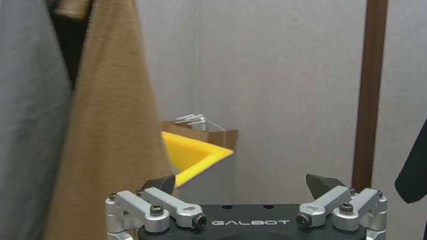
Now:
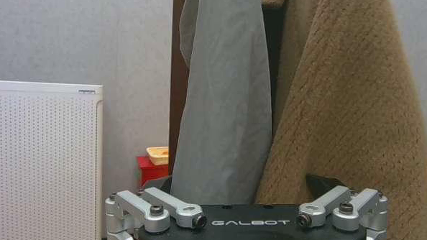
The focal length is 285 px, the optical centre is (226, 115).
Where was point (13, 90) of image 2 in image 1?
out of view
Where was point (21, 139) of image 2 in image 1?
out of view
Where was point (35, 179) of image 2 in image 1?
out of view
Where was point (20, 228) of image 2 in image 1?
out of view
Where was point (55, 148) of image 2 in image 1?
out of view
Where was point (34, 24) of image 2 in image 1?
out of view
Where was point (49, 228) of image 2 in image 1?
out of view
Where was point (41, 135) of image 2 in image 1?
out of view
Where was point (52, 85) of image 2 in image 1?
out of view
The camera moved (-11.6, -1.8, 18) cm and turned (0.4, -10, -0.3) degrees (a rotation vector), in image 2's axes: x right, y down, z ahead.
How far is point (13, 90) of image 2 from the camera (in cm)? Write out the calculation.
In image 1: out of view, so can't triangulate
Depth by eye ≈ 118.8 cm
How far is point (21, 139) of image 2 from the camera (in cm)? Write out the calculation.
In image 1: out of view, so can't triangulate
Depth by eye ≈ 121.8 cm
